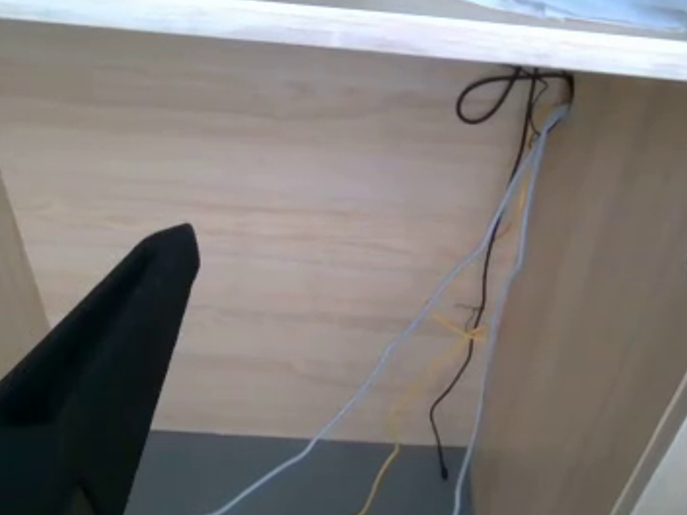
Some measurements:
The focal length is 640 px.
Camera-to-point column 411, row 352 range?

~1023 mm

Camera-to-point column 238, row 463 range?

~1131 mm

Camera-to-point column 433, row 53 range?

~298 mm

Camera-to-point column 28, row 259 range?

~981 mm

